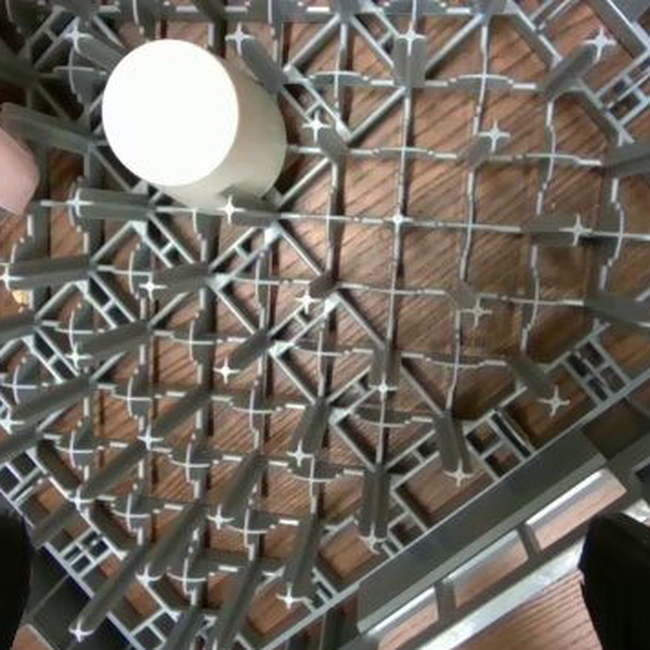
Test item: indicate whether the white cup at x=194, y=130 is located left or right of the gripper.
left
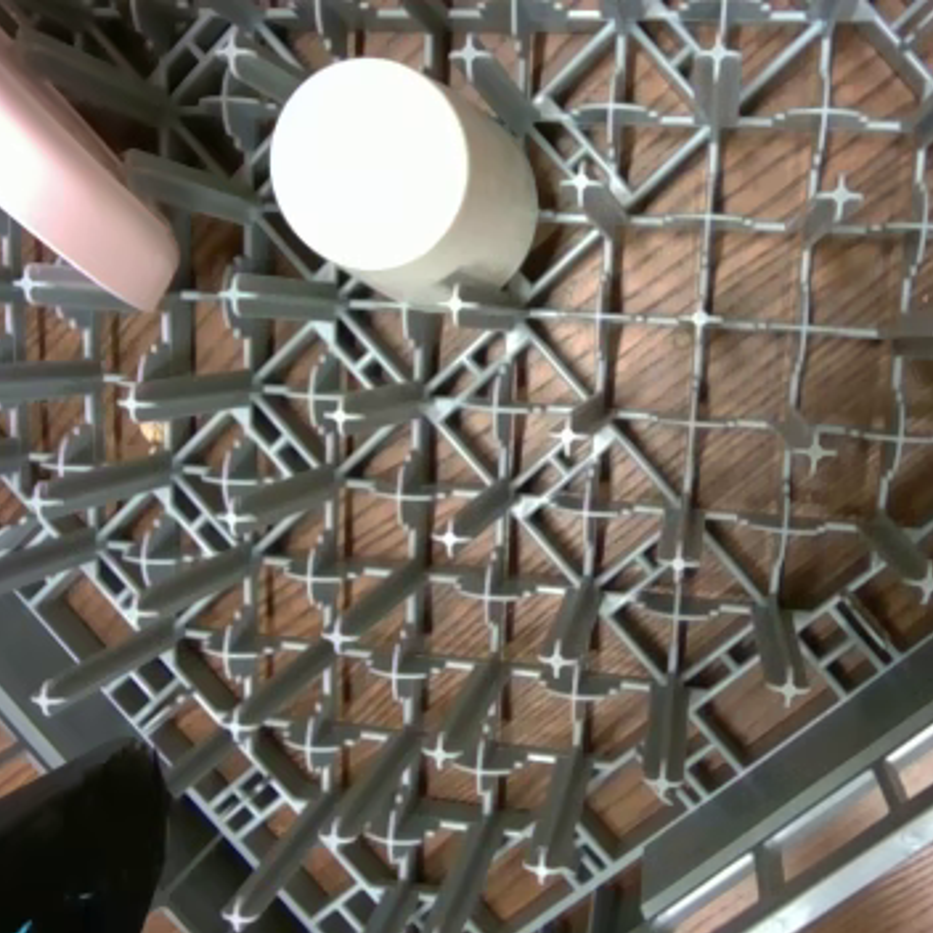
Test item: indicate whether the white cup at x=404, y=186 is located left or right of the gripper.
left
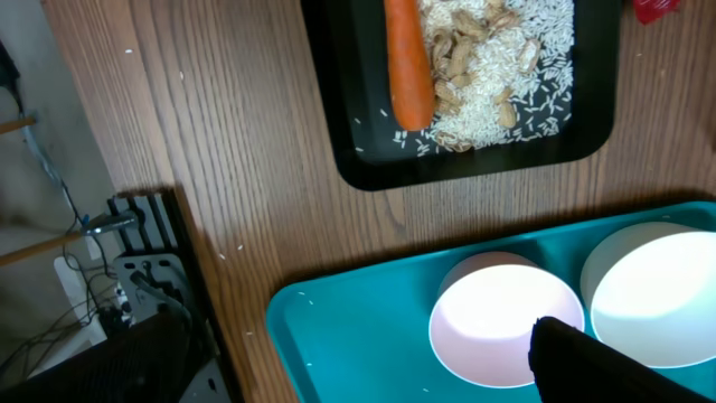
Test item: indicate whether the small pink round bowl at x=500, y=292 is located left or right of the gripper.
right
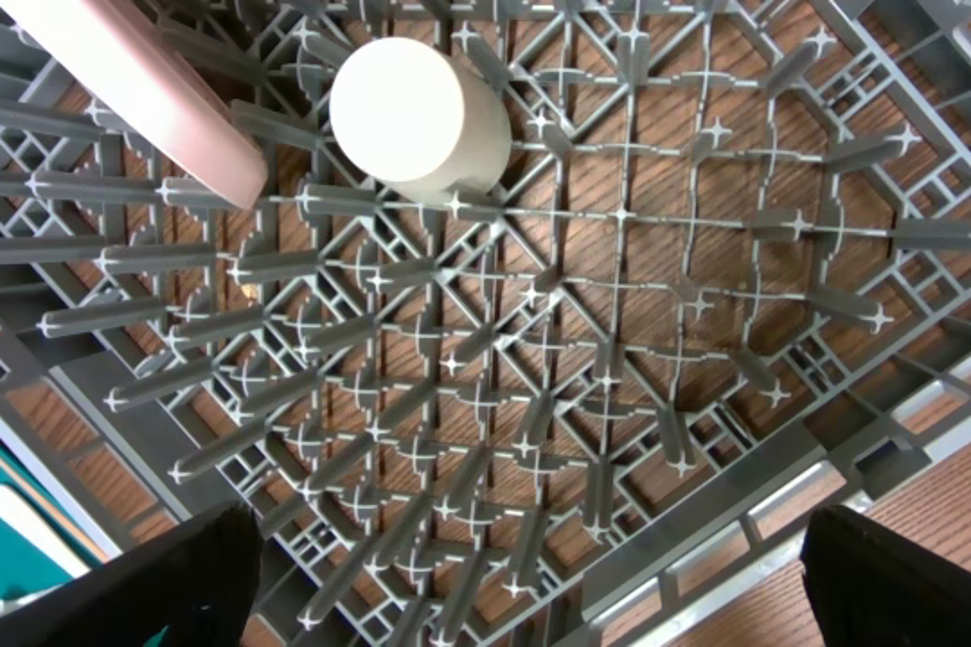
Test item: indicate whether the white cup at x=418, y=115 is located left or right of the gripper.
left
